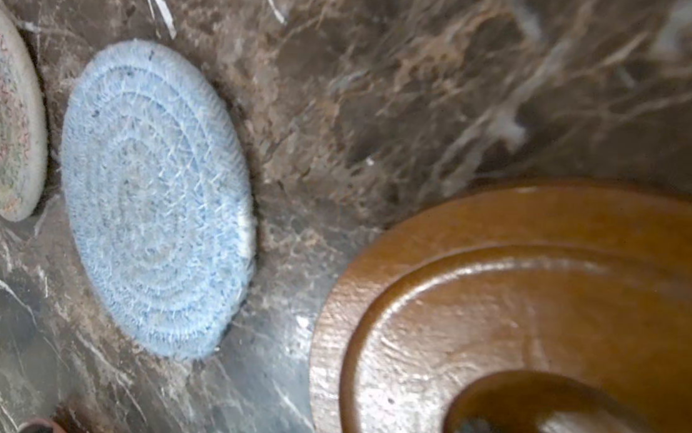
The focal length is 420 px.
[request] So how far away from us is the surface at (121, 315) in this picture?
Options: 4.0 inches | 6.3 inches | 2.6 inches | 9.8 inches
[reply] 6.3 inches
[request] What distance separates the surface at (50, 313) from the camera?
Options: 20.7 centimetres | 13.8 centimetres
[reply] 20.7 centimetres
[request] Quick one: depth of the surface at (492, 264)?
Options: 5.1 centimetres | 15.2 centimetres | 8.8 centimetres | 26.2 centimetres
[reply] 8.8 centimetres
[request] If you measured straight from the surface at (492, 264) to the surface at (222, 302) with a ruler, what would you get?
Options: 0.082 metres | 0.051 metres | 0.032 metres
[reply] 0.082 metres
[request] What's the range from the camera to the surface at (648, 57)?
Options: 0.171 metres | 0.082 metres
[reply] 0.082 metres
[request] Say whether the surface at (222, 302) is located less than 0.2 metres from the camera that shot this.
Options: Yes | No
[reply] Yes
